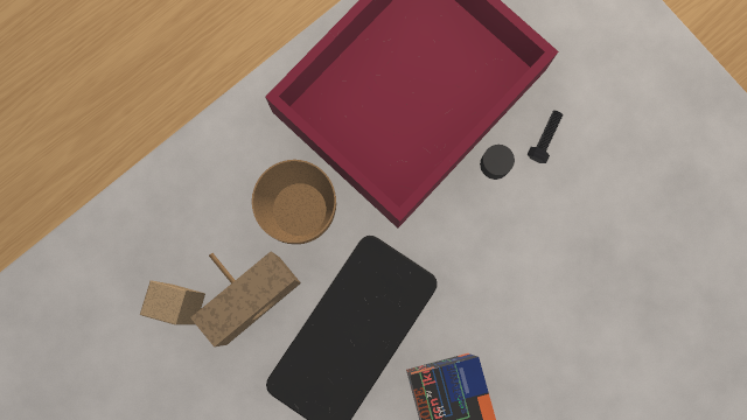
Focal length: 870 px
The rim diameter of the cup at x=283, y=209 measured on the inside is 64 mm.
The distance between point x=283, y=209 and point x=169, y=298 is 132 mm.
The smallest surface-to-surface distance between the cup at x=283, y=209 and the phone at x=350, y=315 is 30 mm.
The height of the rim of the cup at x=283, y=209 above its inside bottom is 54 mm.
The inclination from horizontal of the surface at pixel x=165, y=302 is 0 deg.
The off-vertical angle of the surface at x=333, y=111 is 90 deg.
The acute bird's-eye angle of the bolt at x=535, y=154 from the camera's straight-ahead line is 26 deg.
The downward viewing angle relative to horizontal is 83 deg.
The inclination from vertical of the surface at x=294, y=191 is 89 deg.
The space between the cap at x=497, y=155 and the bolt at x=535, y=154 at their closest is 14 mm.
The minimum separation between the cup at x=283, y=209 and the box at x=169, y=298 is 73 mm.
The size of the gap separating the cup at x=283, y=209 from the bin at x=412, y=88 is 12 mm.
